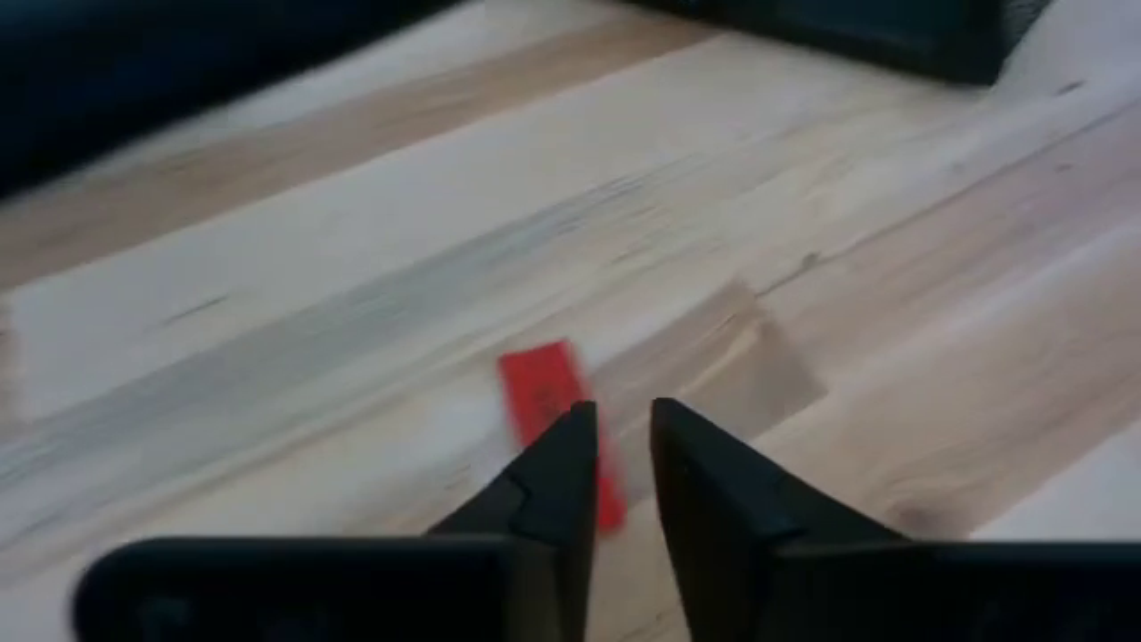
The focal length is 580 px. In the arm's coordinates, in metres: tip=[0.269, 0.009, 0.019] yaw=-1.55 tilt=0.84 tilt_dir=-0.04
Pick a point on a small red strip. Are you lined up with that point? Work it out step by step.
Small red strip: at (541, 377)
Going straight down, the gripper lands at: (607, 473)
Error right in the image ≈ -0.017 m
Error up in the image ≈ 0.024 m
Image right, in the arm's axes = (cos(yaw), sin(yaw)) = (cos(-1.55), sin(-1.55)) = (0.021, -1.000)
Image up, in the arm's axes = (-sin(yaw), cos(yaw)) = (1.000, 0.021)
Move = error right × image right + error up × image up = -0.017 × (0.021, -1.000) + 0.024 × (1.000, 0.021) = (0.024, 0.018) m
Goal = tip + move = (0.269, 0.009) + (0.024, 0.018) = (0.293, 0.027) m
Length of the move = √(0.024² + 0.018²) = 0.030 m
Lined up (within 0.02 m)? 0.030 ≥ 0.02, so no
